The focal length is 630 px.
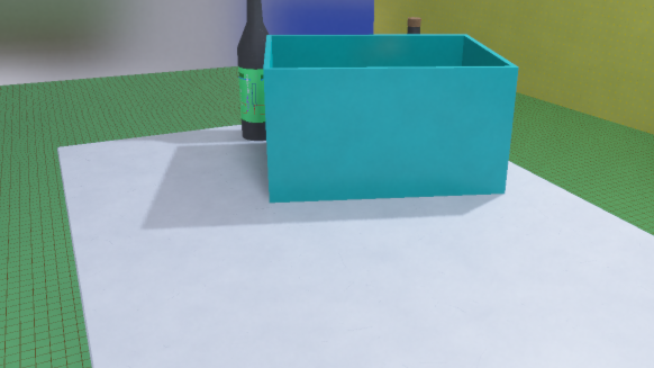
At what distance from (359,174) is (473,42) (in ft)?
1.23

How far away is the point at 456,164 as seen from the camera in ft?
3.40

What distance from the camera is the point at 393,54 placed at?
125.0cm

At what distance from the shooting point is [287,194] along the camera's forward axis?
1.03 m

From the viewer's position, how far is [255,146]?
1289 millimetres

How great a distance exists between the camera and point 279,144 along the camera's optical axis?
1.00 metres

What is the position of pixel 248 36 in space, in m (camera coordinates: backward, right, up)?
(-1.251, -0.152, 0.290)

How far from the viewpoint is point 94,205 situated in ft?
3.41

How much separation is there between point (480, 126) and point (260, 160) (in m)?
0.43

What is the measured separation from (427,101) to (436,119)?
0.113 feet

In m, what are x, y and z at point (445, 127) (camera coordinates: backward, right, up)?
(-1.009, 0.192, 0.091)

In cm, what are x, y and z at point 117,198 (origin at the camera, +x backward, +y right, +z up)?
(-106.2, -34.0, -2.3)

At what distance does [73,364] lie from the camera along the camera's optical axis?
1.99 metres

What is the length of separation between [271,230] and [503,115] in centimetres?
41.6

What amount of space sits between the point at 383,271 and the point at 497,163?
330 millimetres

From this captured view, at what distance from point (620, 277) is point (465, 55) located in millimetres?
583

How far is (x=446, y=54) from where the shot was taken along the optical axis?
4.124 feet

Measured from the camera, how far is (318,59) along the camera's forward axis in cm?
124.4
